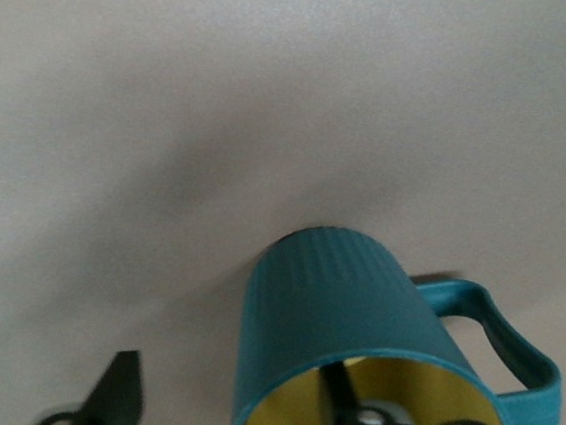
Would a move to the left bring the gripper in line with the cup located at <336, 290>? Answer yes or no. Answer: no
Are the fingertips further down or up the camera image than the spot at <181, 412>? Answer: up
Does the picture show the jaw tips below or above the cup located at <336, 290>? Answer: below
